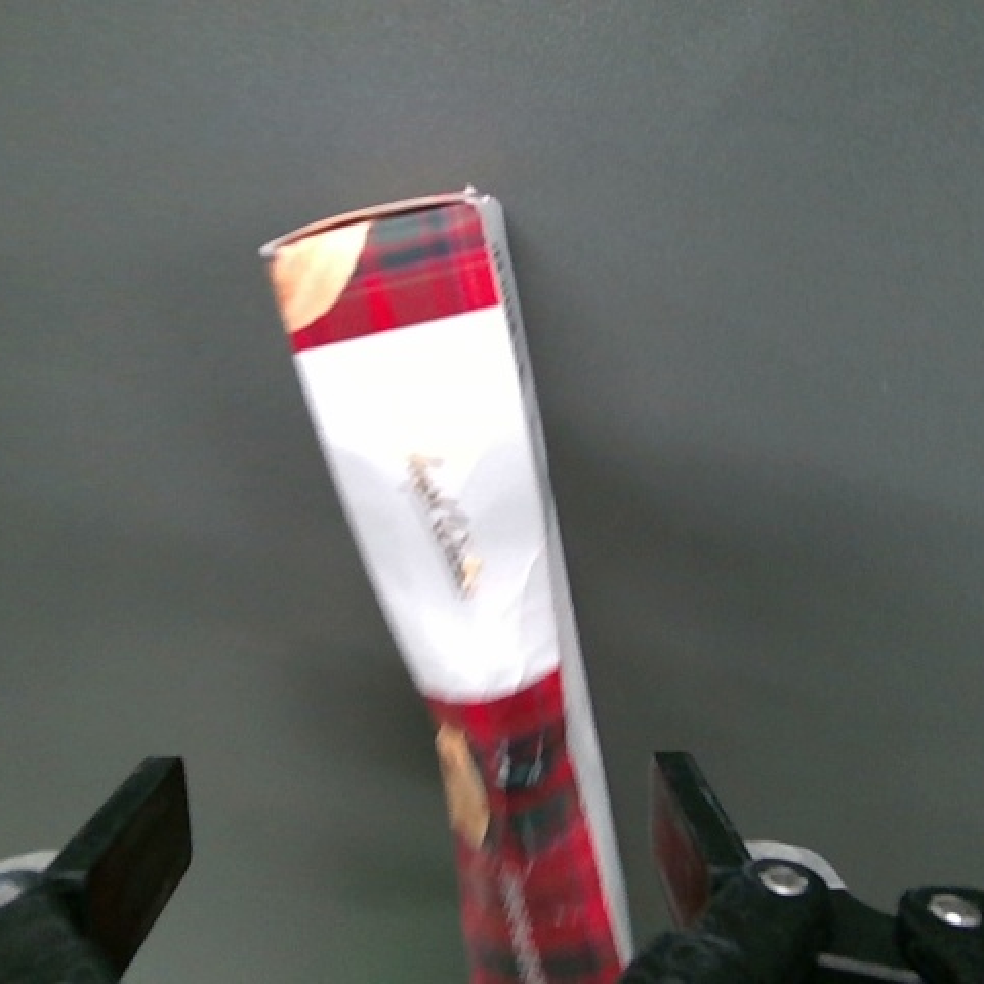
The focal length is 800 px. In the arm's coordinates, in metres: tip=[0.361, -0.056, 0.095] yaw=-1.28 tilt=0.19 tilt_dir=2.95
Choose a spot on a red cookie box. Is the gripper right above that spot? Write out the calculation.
Red cookie box: pixel (447, 597)
Spot straight below the gripper: (417, 733)
Gap right in the image ≈ 0.008 m
Gap up in the image ≈ 0.034 m
Image right, in the arm's axes = (cos(yaw), sin(yaw)) = (cos(-1.28), sin(-1.28)) = (0.287, -0.958)
Image up, in the arm's axes = (-sin(yaw), cos(yaw)) = (0.958, 0.287)
Move = gap right · image right + gap up · image up = 0.008 · (0.287, -0.958) + 0.034 · (0.958, 0.287) = (0.035, 0.002) m
Goal = tip + move = (0.361, -0.056) + (0.035, 0.002) = (0.396, -0.054) m
Length of the move = √(0.035² + 0.002²) = 0.035 m
Lined up (within 0.02 m)? 0.035 ≥ 0.02, so no
